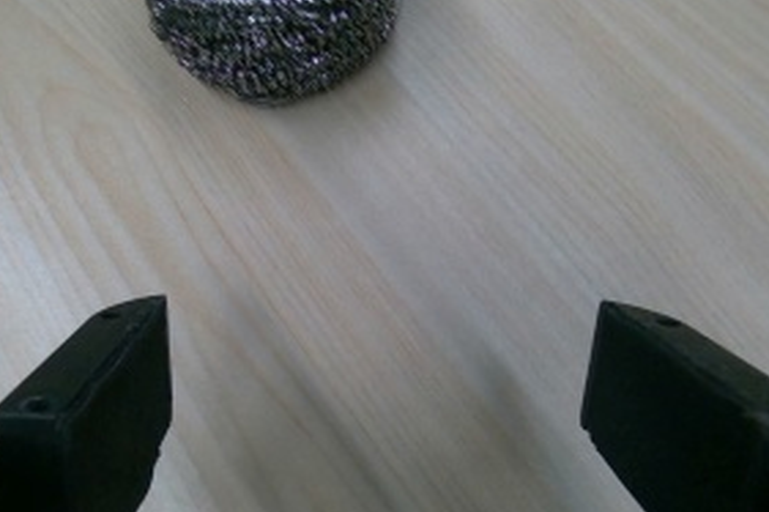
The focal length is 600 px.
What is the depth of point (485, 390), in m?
0.123
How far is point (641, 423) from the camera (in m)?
0.081
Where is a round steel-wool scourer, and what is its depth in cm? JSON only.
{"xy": [275, 26], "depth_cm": 11.4}
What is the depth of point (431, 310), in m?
0.127
